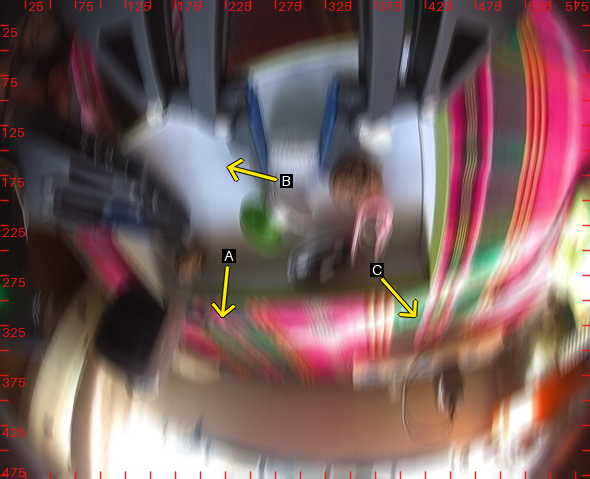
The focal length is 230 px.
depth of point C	210 mm.
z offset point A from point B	118 mm.
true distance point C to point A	226 mm.
